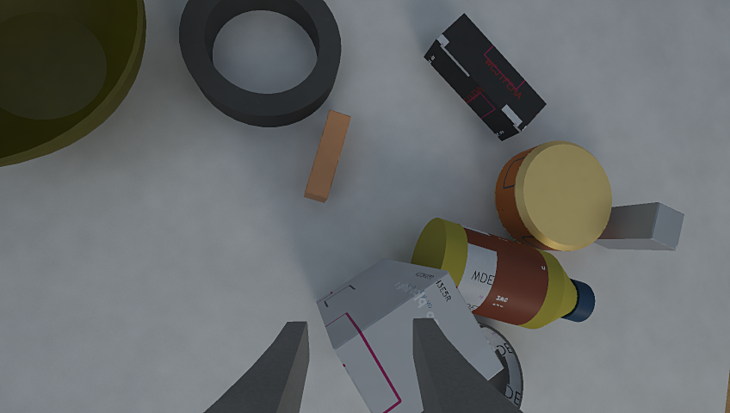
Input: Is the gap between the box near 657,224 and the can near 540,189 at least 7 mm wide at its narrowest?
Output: Yes
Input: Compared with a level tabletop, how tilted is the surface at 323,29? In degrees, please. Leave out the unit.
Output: 0
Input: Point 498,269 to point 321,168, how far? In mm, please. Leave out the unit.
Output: 131
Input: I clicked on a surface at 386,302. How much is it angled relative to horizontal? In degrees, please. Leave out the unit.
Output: 90
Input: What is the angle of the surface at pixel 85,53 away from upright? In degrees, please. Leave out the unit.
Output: 90
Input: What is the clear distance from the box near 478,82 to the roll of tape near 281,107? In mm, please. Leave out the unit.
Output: 72
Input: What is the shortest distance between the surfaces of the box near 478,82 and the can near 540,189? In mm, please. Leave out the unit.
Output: 16
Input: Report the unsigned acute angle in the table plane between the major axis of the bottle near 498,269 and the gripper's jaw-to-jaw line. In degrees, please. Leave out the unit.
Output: 17
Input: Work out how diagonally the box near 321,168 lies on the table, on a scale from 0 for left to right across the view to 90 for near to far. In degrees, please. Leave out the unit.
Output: 75
